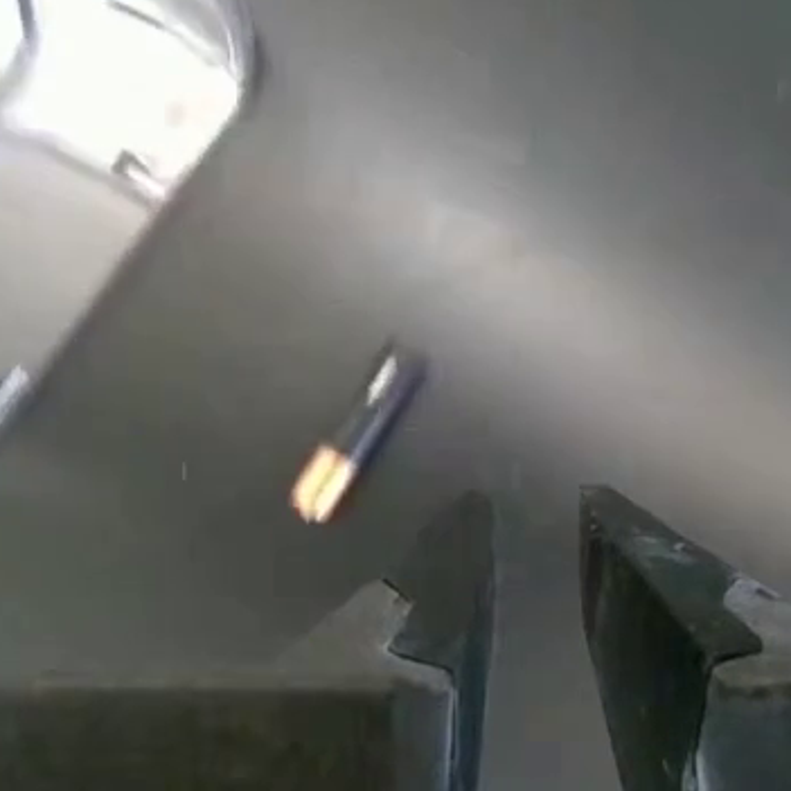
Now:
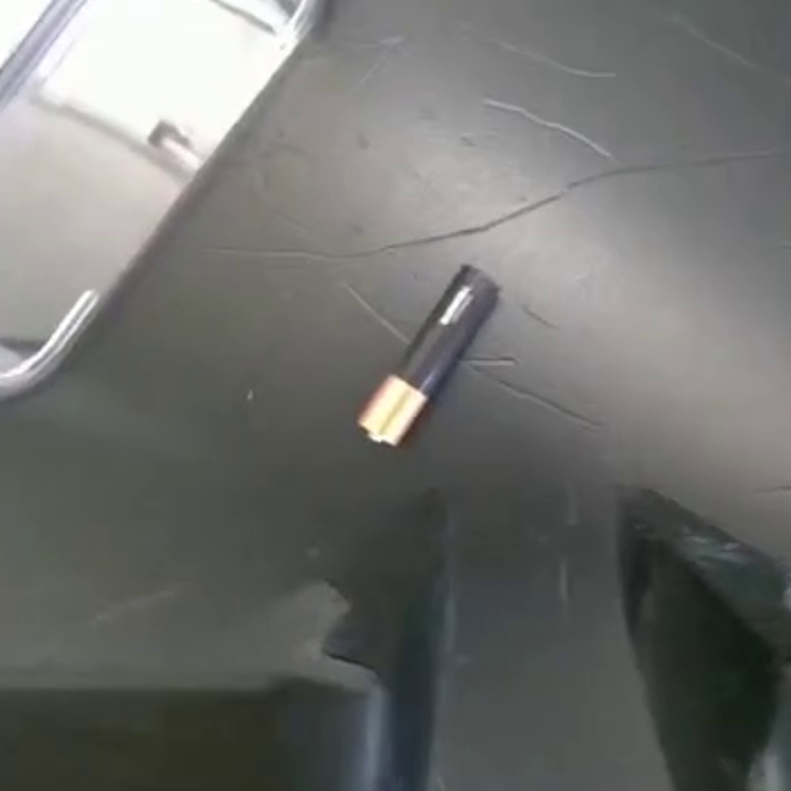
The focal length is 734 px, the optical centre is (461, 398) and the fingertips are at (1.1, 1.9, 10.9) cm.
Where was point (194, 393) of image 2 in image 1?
[132, 462]
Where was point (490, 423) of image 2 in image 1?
[426, 485]
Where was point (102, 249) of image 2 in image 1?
[61, 288]
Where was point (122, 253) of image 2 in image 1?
[79, 295]
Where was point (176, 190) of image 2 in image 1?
[136, 222]
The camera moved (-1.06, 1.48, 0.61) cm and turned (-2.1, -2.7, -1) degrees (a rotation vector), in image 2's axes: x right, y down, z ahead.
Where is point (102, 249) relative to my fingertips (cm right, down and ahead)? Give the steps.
Same point in image 1: (61, 288)
Lens distortion: small
Corrected for the turn = (61, 288) rotated by (2.1, 2.7, 1) degrees = (105, 257)
Disparity in y = 257 - 249 = 8 px, too small to triangulate
Estimated depth ~ 17.1 cm
Right of the camera = (x - centre x) * depth / focal length = (102 - 461) * 17.1 / 734 = -8.4 cm
Down from the camera = (y - centre y) * depth / focal length = (249 - 398) * 17.1 / 734 = -3.5 cm
From the fingertips = (right, down, depth) - fingertips = (-8.4, -3.5, 17.1) - (1.1, 1.9, 10.9) = (-9.5, -5.4, 6.2) cm
If I closed now, would that point be between the fingertips? no
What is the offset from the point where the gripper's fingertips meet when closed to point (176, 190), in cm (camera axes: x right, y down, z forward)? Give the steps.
Same point in image 1: (136, 222)
Lens distortion: small
Corrected for the turn = (136, 222) rotated by (2.1, 2.7, 1) degrees = (177, 192)
Disparity in y = 192 - 190 = 2 px, too small to triangulate
Estimated depth ~ 17.2 cm
Right of the camera = (x - centre x) * depth / focal length = (176 - 461) * 17.2 / 734 = -6.7 cm
Down from the camera = (y - centre y) * depth / focal length = (190 - 398) * 17.2 / 734 = -4.9 cm
From the fingertips = (right, down, depth) - fingertips = (-6.7, -4.9, 17.2) - (1.1, 1.9, 10.9) = (-7.8, -6.8, 6.3) cm
If I closed now, would that point be between the fingertips? no
